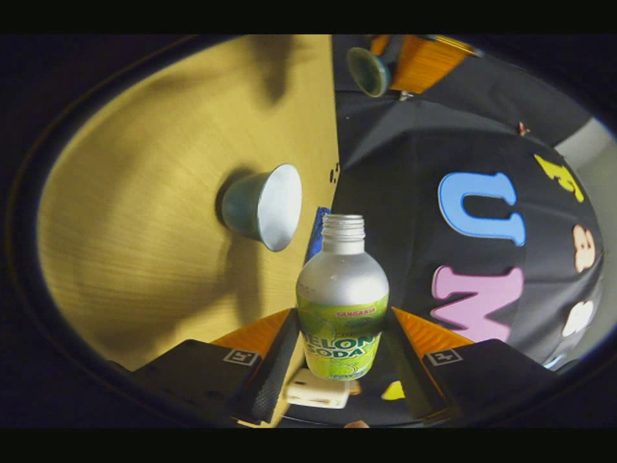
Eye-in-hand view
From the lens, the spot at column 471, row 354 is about 2 inches away.
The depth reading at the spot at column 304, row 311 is 5 inches.
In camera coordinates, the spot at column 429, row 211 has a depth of 21 inches.
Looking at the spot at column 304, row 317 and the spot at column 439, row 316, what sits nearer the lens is the spot at column 304, row 317.
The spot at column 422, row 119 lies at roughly 19 inches from the camera.
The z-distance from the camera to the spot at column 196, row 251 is 5 inches.
